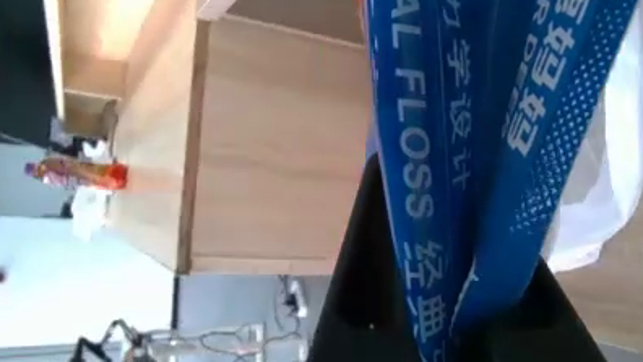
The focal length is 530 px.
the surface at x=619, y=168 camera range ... 0.36 m
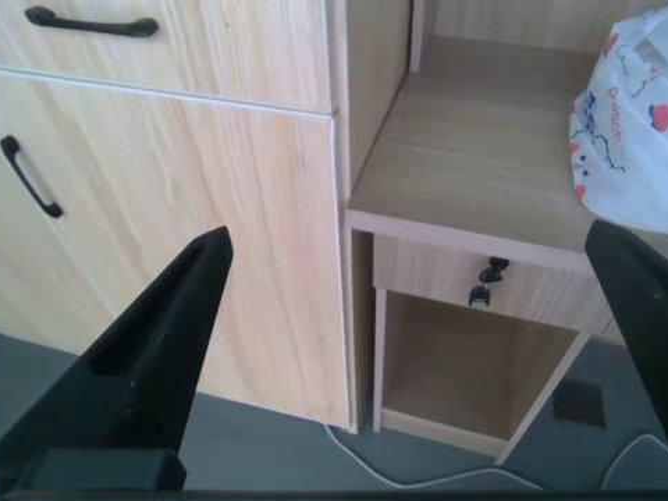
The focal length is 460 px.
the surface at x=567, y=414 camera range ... 1.07 m
